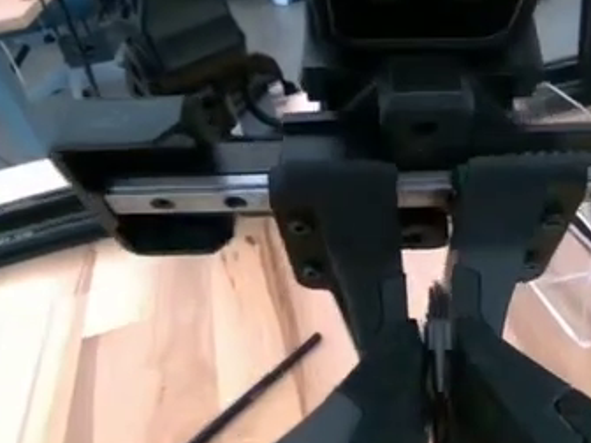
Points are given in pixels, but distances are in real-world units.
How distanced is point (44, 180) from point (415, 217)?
53.3 centimetres

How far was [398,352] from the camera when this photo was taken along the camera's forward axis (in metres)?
0.086

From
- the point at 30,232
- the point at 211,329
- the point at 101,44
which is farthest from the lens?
the point at 101,44

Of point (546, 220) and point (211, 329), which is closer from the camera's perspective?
point (546, 220)

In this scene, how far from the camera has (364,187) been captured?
4.97 inches

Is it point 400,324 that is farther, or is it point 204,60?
point 204,60

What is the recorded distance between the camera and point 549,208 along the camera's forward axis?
0.425ft

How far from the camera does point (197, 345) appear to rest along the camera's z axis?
0.382m

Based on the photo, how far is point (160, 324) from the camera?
408mm

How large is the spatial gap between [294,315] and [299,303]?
0.45 inches

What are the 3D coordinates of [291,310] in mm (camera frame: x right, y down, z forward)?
(-2, 60, 388)

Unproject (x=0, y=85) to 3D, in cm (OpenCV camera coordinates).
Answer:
(-87.4, -40.8, 189.0)

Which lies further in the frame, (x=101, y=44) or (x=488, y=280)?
(x=101, y=44)

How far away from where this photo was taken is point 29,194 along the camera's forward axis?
0.585 metres

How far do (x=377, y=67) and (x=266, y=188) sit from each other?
0.128 ft

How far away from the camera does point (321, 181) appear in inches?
5.01

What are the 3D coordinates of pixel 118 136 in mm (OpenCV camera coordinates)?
(-39, -19, 138)

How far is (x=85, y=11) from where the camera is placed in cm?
196.7

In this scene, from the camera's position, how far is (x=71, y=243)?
19.96 inches

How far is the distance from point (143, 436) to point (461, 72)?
28.7 centimetres

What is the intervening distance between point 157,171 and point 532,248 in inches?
3.78

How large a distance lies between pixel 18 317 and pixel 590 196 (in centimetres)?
42.4

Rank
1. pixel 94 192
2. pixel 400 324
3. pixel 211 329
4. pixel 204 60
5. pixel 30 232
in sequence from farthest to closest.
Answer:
pixel 30 232
pixel 204 60
pixel 211 329
pixel 94 192
pixel 400 324
